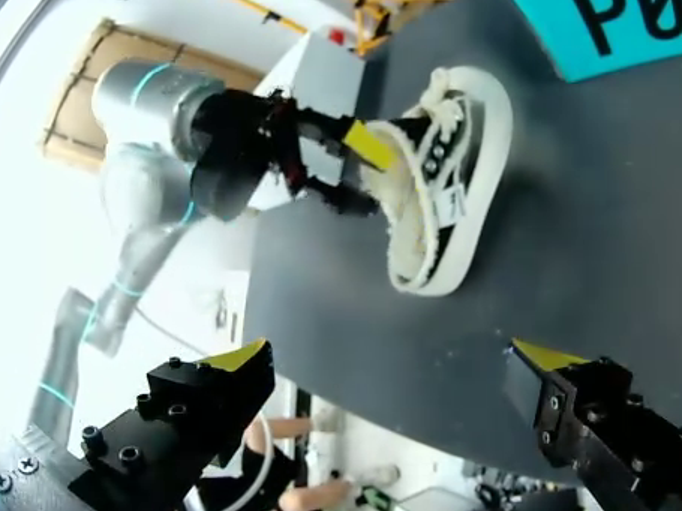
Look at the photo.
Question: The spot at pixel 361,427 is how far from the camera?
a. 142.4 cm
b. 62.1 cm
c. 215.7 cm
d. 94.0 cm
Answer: a.

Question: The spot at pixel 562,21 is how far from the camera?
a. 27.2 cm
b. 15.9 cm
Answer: b.

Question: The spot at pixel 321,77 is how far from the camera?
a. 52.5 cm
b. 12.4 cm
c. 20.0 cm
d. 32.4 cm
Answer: a.

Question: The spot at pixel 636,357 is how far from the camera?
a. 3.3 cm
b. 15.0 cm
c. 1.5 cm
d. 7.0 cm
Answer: b.

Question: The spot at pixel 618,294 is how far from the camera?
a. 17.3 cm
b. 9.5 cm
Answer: a.

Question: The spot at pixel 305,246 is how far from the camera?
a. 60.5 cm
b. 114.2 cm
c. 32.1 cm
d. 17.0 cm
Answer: a.

